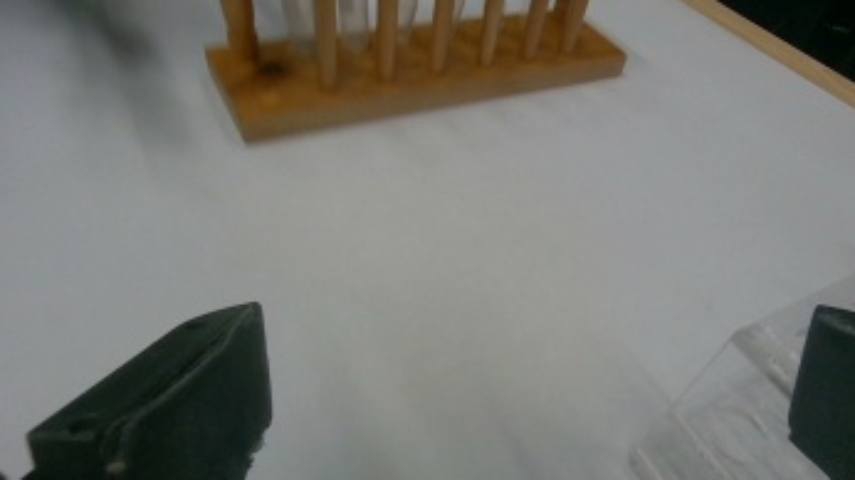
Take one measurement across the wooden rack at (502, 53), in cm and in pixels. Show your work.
True span ~ 24.0 cm
Opposite edges: (211, 69), (621, 69)
Apparent span = 621 - 211 = 410 px
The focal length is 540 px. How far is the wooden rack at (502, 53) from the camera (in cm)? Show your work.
Distance from the camera = focal length * true span / apparent span = 540 * 24.0 / 410 = 31.6 cm
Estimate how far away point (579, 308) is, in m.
0.216
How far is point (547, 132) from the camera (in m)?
0.296
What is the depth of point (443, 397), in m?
0.181
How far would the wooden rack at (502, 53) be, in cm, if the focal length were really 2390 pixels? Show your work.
Distance from the camera = focal length * true span / apparent span = 2390 * 24.0 / 410 = 139.9 cm
